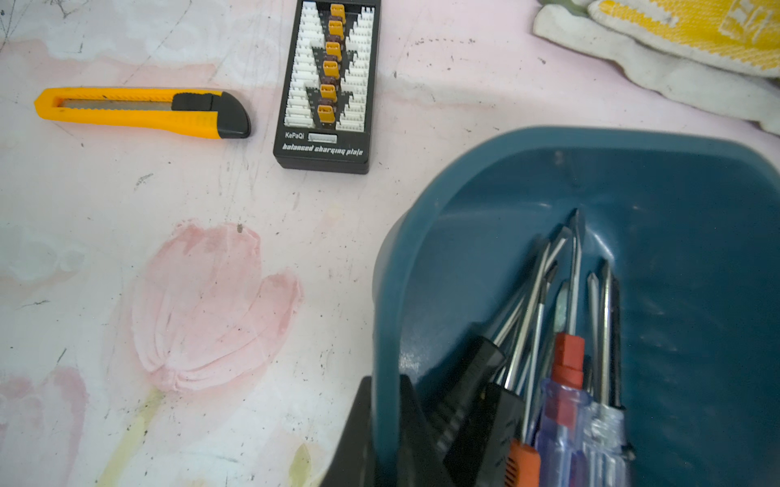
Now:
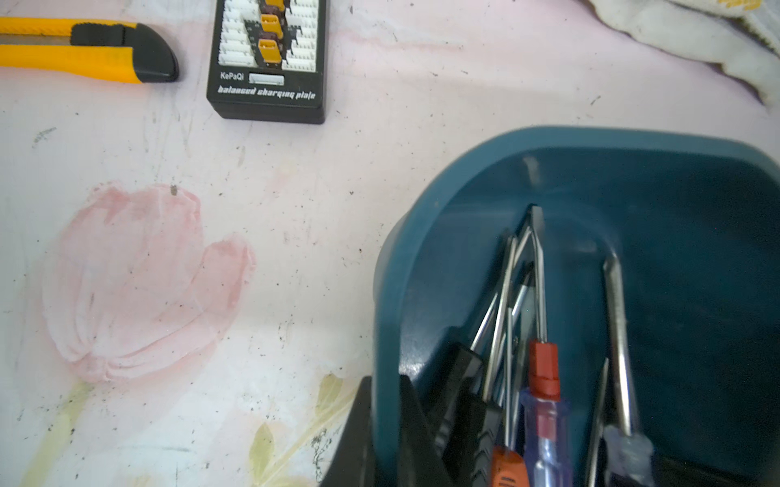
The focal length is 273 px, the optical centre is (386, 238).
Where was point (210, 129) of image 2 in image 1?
[272, 177]
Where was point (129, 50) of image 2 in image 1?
[215, 114]
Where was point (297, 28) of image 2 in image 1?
[350, 94]
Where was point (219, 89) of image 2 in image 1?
[284, 146]
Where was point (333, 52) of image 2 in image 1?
[378, 112]
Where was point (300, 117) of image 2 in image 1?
[347, 167]
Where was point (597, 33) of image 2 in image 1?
[627, 91]
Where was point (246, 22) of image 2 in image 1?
[308, 89]
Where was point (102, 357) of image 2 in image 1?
[173, 369]
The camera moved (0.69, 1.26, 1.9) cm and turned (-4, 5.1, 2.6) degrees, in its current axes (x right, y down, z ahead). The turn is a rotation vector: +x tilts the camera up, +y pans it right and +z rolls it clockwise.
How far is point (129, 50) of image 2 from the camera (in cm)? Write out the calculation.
Match in image 1: (215, 114)
Lens distortion: small, but non-square pixels can throw off triangulation
Depth by eye ≈ 16.2 cm
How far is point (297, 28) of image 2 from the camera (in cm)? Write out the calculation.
Match in image 1: (350, 94)
Lens distortion: small, but non-square pixels can throw off triangulation
Depth by eye ≈ 17.6 cm
